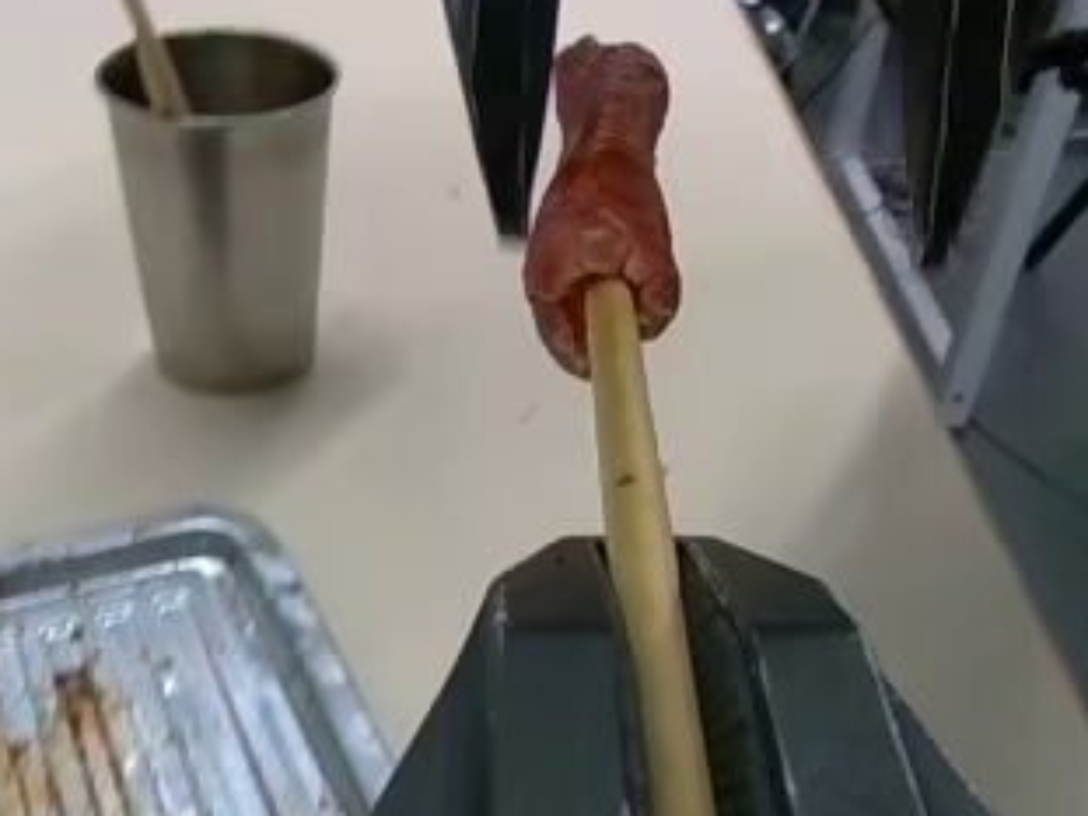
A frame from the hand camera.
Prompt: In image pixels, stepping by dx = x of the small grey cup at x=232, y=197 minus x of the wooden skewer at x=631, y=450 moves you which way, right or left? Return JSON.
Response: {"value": "left"}

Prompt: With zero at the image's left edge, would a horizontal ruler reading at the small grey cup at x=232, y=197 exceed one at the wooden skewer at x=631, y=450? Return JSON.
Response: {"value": "no"}

